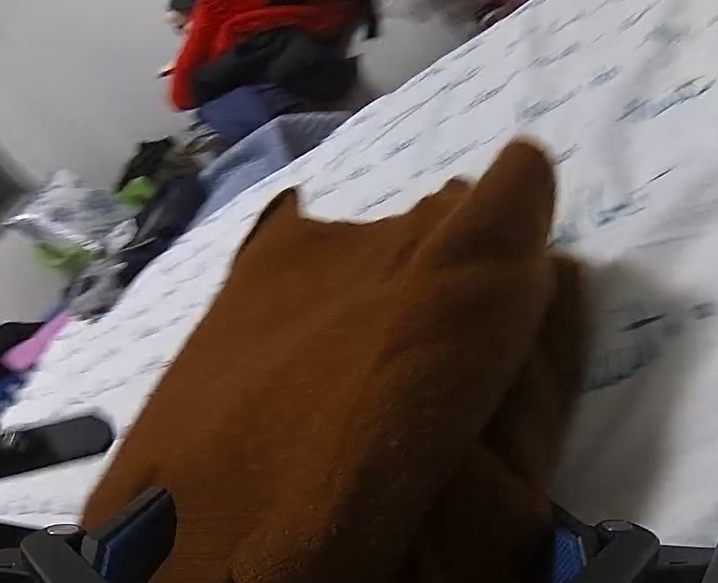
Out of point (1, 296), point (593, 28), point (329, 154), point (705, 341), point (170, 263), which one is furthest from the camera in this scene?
point (1, 296)

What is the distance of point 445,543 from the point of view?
0.327 ft

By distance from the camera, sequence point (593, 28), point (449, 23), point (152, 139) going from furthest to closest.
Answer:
point (152, 139) > point (449, 23) > point (593, 28)

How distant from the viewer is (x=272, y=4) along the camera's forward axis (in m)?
1.744

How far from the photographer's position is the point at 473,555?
0.099m

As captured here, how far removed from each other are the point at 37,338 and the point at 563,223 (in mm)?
1287

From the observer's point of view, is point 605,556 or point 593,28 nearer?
point 605,556

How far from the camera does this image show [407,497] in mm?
100

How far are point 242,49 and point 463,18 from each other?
70.5 cm

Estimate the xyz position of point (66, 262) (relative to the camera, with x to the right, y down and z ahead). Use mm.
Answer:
(-1287, -158, 2348)

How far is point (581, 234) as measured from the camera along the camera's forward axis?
201mm

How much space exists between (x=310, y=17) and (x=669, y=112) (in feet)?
5.718

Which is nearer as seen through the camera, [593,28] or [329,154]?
[593,28]

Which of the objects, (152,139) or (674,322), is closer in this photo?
(674,322)

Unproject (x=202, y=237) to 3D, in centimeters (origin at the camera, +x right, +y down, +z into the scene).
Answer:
(-18.4, -6.5, 66.9)

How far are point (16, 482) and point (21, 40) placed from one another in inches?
117.09

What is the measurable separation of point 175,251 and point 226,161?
38.6 cm

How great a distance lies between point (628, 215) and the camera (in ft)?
0.627

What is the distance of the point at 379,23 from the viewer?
1780 millimetres

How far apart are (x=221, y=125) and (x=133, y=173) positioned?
1.194m

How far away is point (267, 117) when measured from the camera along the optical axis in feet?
5.636

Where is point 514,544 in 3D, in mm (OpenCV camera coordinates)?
(30, 47, 99)

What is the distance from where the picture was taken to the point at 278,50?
1690 millimetres
